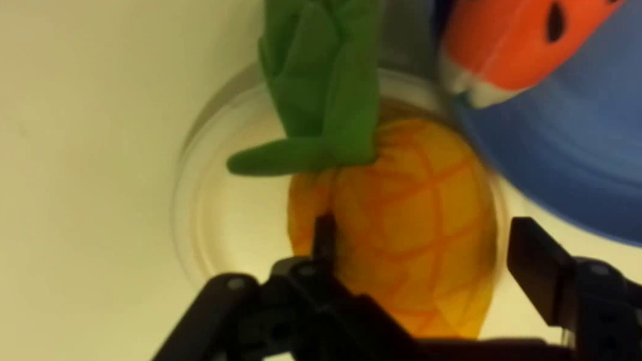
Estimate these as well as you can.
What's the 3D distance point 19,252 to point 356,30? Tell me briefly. Straight-line distance, point 19,252 to point 356,30: 9.7 inches.
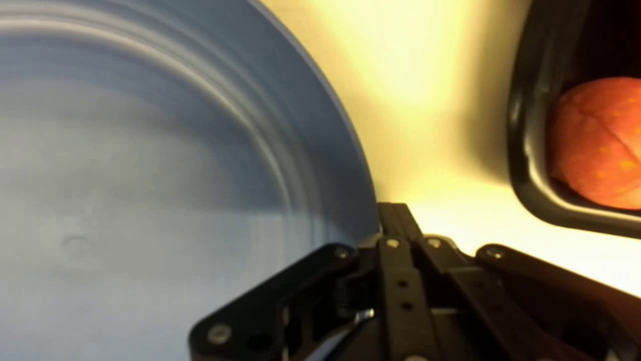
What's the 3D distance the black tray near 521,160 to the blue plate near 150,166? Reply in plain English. Straight-line distance, the black tray near 521,160 to the blue plate near 150,166: 6.3 inches.
